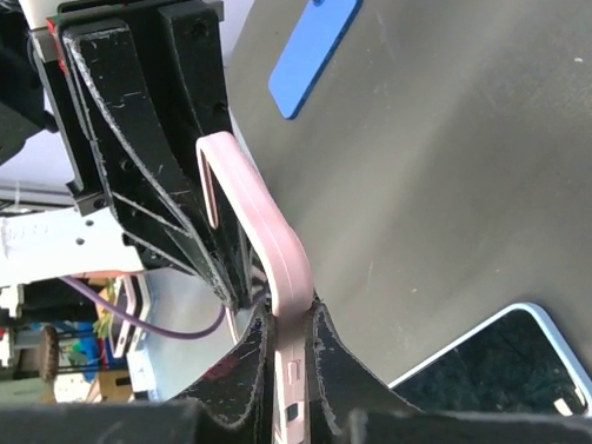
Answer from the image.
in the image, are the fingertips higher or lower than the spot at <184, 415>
higher
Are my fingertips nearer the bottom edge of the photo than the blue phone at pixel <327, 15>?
yes
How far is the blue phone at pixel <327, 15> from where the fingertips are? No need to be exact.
15 inches
